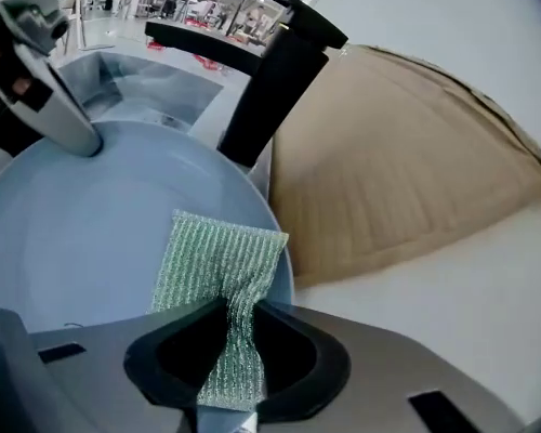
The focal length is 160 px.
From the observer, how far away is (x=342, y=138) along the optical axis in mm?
145

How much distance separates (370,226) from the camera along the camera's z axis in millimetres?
97

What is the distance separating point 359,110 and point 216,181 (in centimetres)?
14.9

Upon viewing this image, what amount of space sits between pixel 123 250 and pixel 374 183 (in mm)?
188

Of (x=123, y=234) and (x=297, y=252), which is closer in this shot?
(x=123, y=234)

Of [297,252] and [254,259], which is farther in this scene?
[297,252]

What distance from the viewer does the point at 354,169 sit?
122 millimetres

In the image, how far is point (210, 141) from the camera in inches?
7.44

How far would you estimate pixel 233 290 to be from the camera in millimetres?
106

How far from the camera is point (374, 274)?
8.9 centimetres

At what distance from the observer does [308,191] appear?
162mm

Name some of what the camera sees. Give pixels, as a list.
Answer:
- white counter (443,309)
- green mesh scrubber (216,276)

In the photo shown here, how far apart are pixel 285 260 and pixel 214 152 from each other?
0.345 feet

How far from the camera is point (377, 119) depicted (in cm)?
11.3

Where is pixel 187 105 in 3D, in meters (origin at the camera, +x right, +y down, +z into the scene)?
(-0.187, -0.265, 0.311)

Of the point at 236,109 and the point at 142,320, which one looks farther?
the point at 236,109

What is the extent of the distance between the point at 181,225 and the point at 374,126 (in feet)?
0.568

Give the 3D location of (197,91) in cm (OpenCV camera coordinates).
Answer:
(-15.2, -27.9, 28.6)
